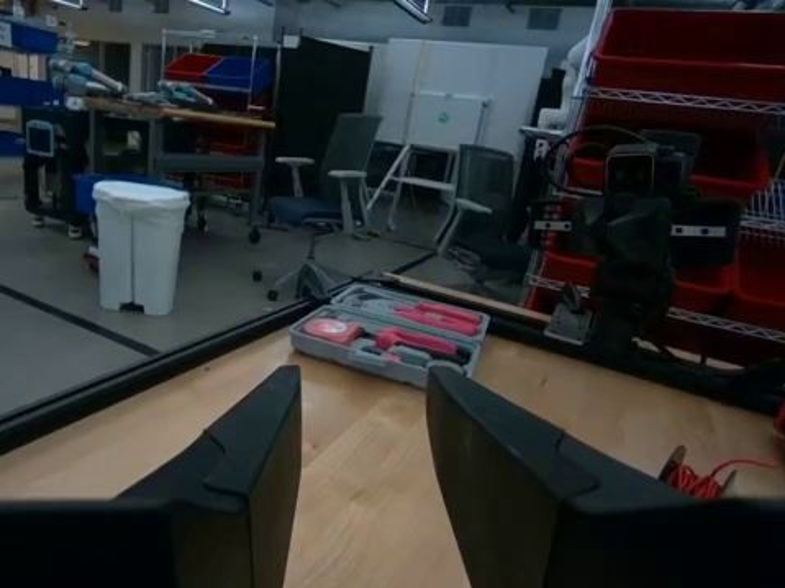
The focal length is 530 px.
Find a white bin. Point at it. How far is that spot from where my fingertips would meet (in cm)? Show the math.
Where the fingertips would meet: at (367, 392), depth ≈ 11.0 cm
White bin: at (141, 210), depth ≈ 251.0 cm
Ahead = object depth - fingertip depth = 251.0 - 11.0 = 240.0 cm
Right of the fingertips ≈ -84.6 cm
Down from the fingertips ≈ -44.1 cm
Straight-line distance = √(ahead² + right² + down²) = √(240.0² + (-84.6)² + (-44.1)²) = 258.3 cm
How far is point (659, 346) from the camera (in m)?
0.73
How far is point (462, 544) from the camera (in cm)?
8.8
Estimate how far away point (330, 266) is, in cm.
386.3
